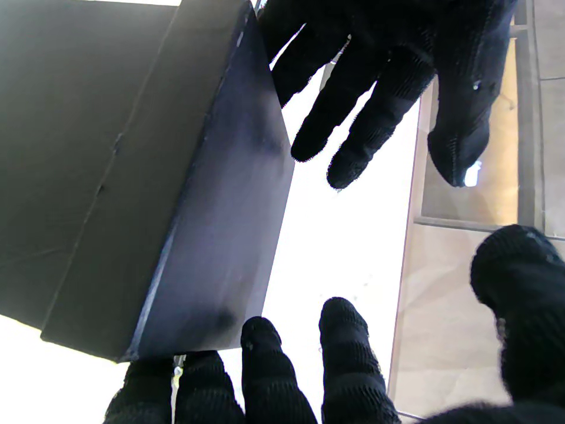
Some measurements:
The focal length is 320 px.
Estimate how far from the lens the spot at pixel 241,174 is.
0.129 m
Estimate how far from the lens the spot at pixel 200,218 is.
0.102 m
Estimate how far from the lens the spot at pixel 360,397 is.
0.089 m
